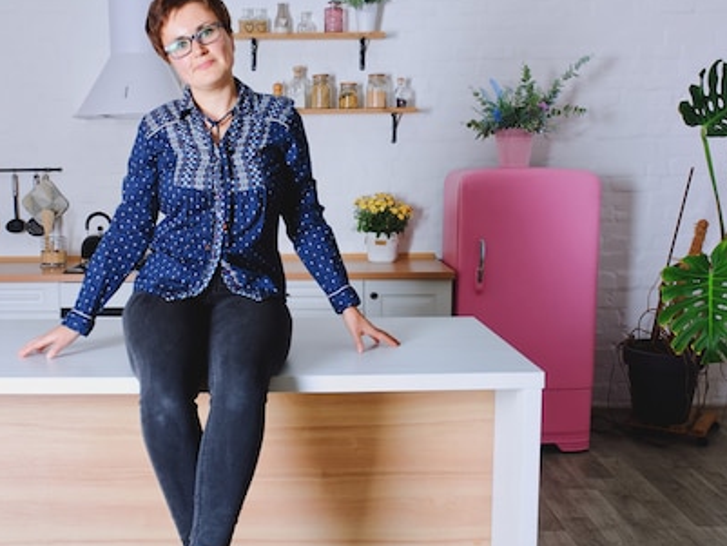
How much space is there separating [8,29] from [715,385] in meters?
3.61

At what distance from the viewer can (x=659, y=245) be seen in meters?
4.23

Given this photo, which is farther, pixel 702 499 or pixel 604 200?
pixel 604 200

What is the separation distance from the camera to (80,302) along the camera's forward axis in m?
1.86

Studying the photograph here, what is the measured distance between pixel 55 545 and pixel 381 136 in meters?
2.58

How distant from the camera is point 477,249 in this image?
3.63 m

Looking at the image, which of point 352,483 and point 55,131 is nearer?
point 352,483

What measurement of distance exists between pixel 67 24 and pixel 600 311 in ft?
8.99

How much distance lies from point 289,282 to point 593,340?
52.4 inches

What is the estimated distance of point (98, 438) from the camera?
6.22 feet

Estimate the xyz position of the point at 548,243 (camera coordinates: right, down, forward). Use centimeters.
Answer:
(73, -12, 365)

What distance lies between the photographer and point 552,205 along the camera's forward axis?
11.9 ft

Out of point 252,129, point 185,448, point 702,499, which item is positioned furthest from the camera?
point 702,499

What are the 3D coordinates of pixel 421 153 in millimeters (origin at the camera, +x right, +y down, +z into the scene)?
(259, -538, 4097)

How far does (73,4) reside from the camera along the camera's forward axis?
3.93m

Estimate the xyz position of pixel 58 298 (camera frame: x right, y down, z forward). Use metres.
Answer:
(-1.22, 0.10, 3.58)

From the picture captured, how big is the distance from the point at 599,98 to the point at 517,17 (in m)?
0.52

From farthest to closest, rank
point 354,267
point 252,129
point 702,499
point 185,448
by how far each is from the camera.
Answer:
point 354,267 → point 702,499 → point 252,129 → point 185,448

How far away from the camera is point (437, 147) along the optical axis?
4097 mm

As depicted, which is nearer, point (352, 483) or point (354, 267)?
point (352, 483)

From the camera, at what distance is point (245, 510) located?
6.42 ft

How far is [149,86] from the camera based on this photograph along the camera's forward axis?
137 inches

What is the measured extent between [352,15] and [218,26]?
2.25 metres
